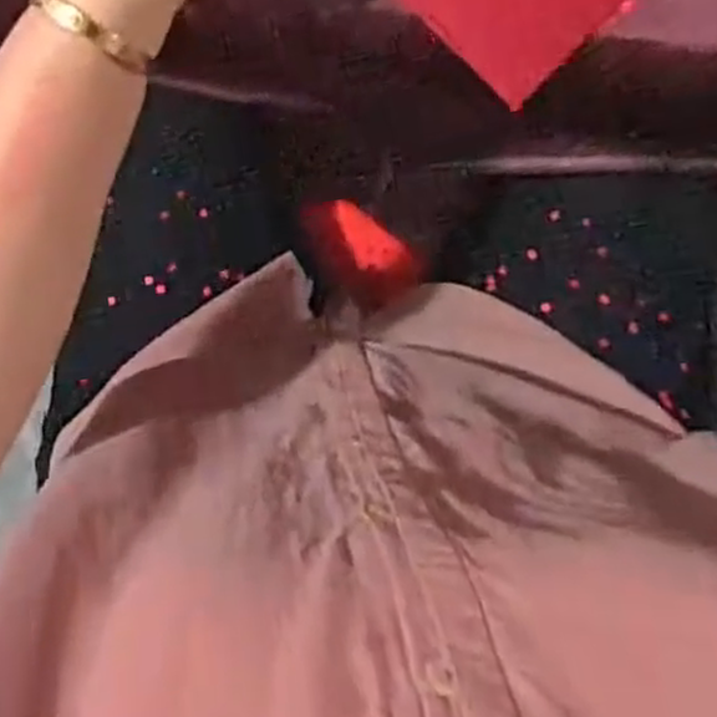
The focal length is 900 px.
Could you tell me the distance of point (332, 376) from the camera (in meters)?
0.475

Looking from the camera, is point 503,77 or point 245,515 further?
point 503,77

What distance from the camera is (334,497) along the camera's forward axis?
345mm

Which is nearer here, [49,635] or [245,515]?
[49,635]

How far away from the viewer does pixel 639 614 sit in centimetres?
28.7

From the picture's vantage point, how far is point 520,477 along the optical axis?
1.326 ft

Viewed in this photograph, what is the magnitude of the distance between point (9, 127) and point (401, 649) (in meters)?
0.197

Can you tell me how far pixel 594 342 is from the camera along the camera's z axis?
0.586 m

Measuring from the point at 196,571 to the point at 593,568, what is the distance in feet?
0.396

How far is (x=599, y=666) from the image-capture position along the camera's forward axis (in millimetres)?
269

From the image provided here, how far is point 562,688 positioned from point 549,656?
10 mm

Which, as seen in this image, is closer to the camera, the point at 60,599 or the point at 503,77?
the point at 60,599

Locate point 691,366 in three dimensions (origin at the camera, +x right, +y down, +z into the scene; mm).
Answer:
(186, -1, 569)

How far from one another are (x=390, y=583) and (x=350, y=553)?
1.8 cm

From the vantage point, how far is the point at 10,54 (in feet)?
0.909

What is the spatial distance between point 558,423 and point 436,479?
13.9 centimetres

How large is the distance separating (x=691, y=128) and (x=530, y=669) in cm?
36.7

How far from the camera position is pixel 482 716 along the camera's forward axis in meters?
0.250

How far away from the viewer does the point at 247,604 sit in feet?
0.904

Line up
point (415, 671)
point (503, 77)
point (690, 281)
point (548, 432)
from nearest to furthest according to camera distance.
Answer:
1. point (415, 671)
2. point (503, 77)
3. point (548, 432)
4. point (690, 281)

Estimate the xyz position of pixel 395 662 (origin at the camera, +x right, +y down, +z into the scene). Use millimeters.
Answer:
(7, 77, 261)

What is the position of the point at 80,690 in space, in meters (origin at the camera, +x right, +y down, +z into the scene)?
(-0.076, 0.088, 0.255)

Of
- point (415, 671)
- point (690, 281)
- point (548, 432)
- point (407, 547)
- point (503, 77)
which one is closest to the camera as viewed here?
point (415, 671)
